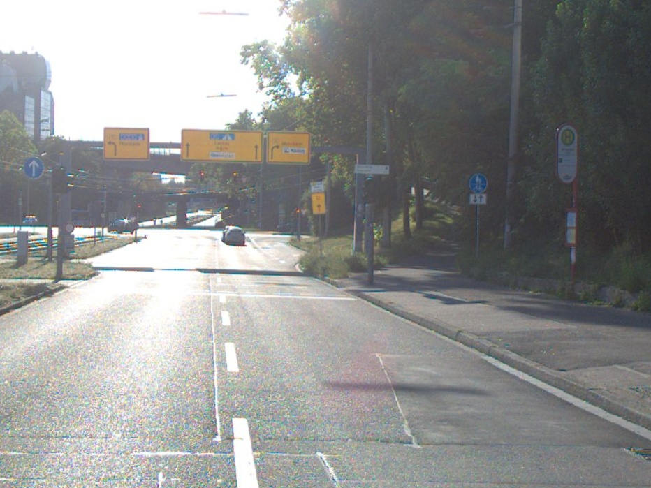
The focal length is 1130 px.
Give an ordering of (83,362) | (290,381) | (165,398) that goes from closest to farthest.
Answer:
(165,398) → (290,381) → (83,362)

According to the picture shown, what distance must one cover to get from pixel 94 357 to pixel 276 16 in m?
51.1

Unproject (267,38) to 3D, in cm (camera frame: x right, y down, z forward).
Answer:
(-329, -1103, 6334)

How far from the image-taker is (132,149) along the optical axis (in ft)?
201

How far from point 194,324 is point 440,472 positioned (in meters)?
10.7

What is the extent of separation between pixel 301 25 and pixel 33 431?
65087 mm

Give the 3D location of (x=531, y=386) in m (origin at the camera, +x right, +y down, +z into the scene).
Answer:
(2.15, 1.42, 11.88)

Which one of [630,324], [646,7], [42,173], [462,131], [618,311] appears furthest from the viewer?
[462,131]

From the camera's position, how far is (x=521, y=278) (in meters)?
28.5

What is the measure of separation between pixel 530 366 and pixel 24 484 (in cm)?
780

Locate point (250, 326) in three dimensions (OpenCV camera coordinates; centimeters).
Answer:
(-120, 126, 1799)

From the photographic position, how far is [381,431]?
8.75 meters

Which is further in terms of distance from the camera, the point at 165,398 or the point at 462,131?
the point at 462,131

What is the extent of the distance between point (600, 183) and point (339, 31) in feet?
119

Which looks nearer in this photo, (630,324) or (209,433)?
(209,433)

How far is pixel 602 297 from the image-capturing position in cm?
2211

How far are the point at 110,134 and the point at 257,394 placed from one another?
5240 centimetres

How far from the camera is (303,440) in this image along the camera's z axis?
8211 mm

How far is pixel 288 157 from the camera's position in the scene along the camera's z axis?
62.1m

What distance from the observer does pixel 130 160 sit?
6134 cm

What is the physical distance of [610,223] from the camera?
1044 inches

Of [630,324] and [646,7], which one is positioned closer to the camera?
[630,324]

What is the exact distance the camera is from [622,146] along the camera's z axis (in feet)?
80.3
